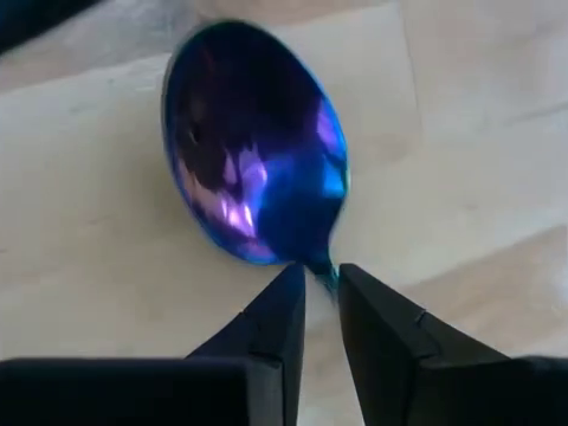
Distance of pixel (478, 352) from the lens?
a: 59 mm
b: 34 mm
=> a: 59 mm
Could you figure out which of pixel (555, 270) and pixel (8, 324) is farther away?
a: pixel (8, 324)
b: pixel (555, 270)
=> b: pixel (555, 270)
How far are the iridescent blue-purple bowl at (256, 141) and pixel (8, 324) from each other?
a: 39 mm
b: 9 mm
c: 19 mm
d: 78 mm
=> d: 78 mm
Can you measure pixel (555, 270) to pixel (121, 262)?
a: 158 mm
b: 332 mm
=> a: 158 mm
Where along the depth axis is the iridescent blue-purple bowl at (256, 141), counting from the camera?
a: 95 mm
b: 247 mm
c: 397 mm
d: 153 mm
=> a: 95 mm
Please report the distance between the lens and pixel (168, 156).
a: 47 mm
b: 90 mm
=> b: 90 mm
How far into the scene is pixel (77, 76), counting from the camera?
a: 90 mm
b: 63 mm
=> a: 90 mm
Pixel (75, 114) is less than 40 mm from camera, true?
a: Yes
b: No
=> b: No
